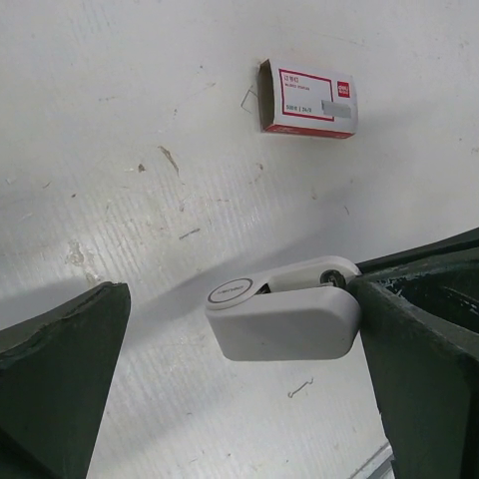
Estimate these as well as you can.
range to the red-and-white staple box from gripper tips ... 14.1cm
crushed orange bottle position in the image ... not in view
